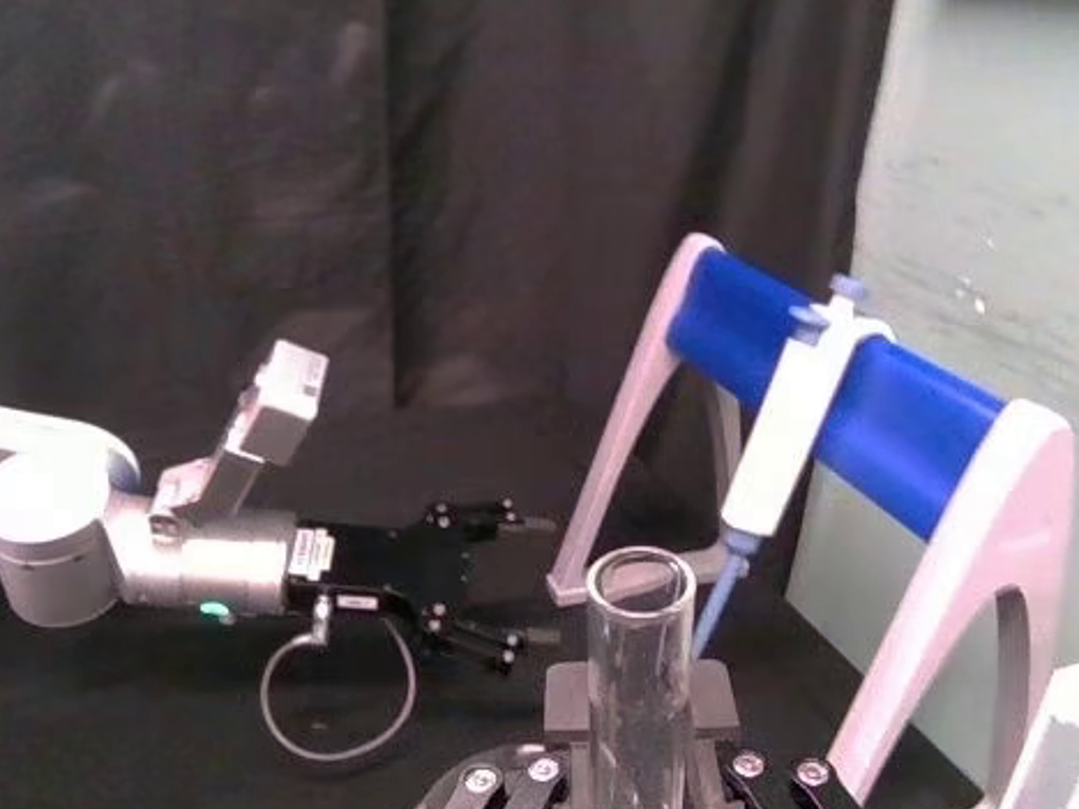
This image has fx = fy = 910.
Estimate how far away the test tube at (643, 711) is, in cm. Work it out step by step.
Physical size ~ 1.5 cm
Edges: (591, 711), (688, 711)
Size in pixels = 688 - 591 = 97 px
Depth = focal length * physical size / size in pixels = 910 * 1.5 / 97 = 14.1 cm
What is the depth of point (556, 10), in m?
0.838
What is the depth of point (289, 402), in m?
0.390
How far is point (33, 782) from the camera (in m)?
0.482
